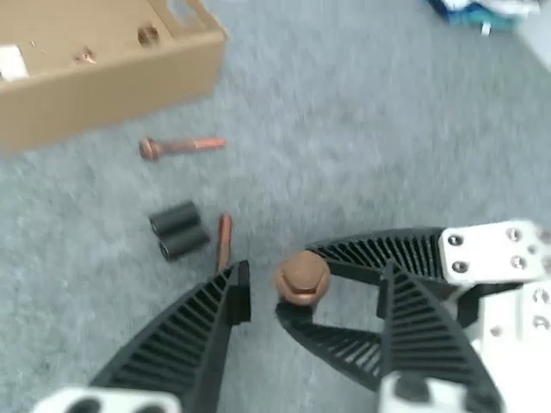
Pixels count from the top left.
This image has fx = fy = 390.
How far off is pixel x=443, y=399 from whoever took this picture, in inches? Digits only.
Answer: 3.0
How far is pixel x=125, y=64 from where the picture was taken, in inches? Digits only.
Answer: 11.3
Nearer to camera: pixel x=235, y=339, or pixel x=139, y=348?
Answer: pixel x=139, y=348
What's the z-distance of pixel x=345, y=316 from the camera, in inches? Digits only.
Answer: 12.4
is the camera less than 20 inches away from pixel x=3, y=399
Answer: Yep.
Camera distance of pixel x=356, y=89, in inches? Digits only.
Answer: 17.7
